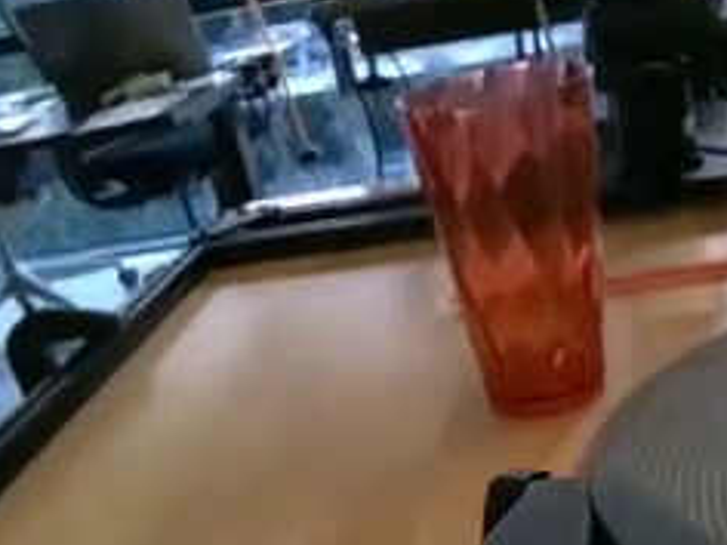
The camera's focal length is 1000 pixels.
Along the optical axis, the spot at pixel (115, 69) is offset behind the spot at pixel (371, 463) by 192.2 cm.
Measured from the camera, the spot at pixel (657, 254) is 65.6 cm away.
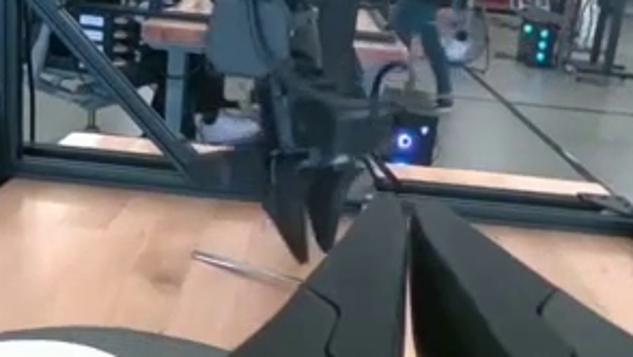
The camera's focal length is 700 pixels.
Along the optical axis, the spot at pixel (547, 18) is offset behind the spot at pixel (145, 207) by 395.7 cm.
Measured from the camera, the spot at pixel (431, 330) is 9.2 cm away.
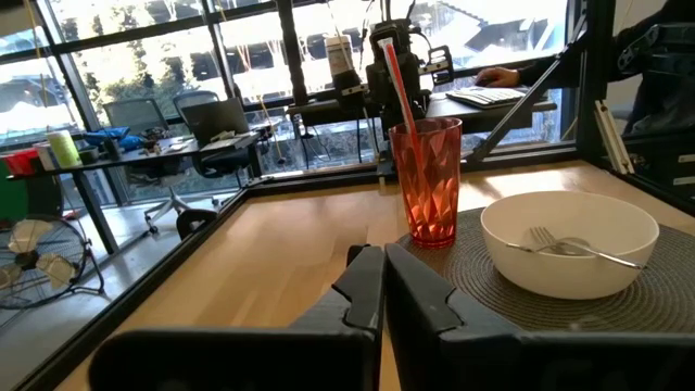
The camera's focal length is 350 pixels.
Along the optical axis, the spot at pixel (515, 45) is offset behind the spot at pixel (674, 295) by 280.3 cm.
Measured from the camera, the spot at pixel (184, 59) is 329.1 cm away.
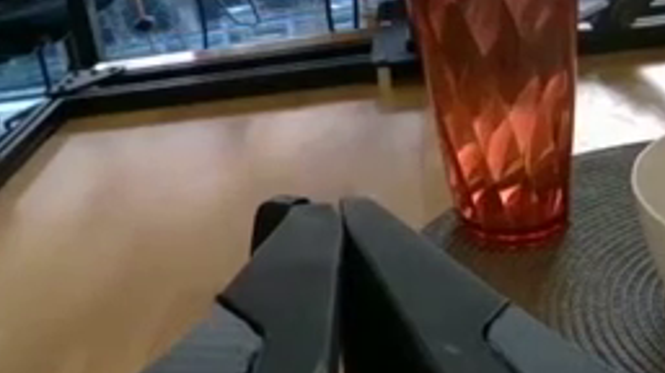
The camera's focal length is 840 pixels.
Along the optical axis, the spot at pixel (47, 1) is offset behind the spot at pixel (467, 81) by 198.0 cm.
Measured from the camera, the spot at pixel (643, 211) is 37.4 cm away.
